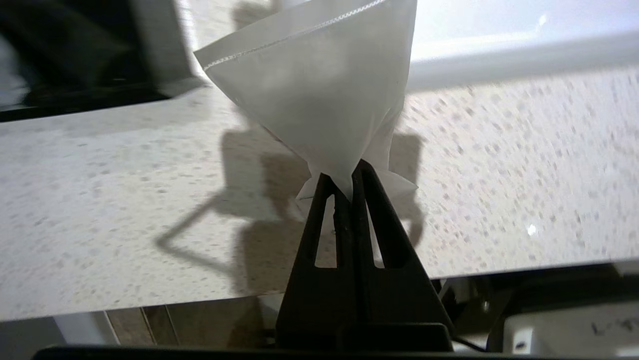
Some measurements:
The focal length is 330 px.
### How far does the speckled counter at (498, 175) lie from the point of view of this shot? Tell me briefly.
Close to 19.4 cm.

### So how far away from us is the spot at (149, 274) in this picture? Tell me briefly.
Approximately 22.5 cm.

### In this picture, how far from the camera is the spot at (614, 257)? Tell me briefly.
It's roughly 21.4 cm from the lens.

### Which is farther from the spot the photo was taken from, the spot at (600, 227) or the spot at (541, 83)? Tell me briefly.
The spot at (600, 227), by depth.

### From this vantage point, how far off is the spot at (414, 195)? Tell me briefly.
20.0 cm.

### Does the gap between the lens and the spot at (548, 303) exceed 50 cm?
no

### Please report the distance between the lens and the spot at (523, 17). Tell me briefly.
Maybe 16.6 cm.

